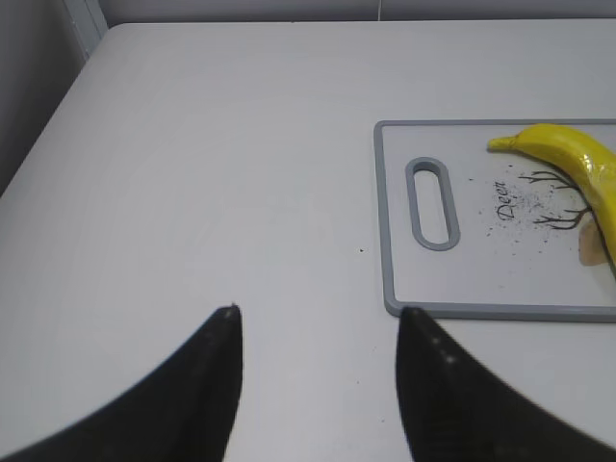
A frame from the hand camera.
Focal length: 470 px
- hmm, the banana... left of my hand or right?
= right
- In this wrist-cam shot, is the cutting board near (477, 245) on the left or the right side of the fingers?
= right
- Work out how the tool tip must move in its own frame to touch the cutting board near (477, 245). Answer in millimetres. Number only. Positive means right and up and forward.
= 137, -90, 265
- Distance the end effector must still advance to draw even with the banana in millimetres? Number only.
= 327
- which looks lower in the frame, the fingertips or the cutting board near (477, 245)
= the fingertips
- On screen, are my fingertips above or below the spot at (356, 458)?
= above
